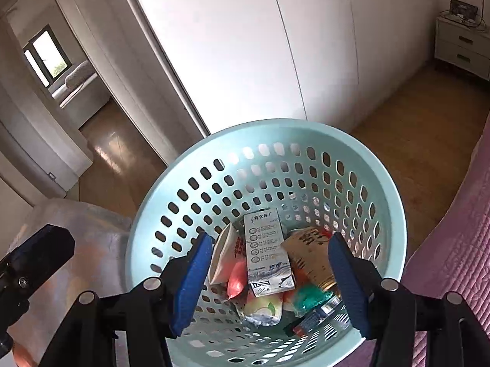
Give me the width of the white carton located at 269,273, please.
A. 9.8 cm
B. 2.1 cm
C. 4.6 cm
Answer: C
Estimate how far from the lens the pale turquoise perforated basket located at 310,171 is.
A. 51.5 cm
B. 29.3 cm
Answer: B
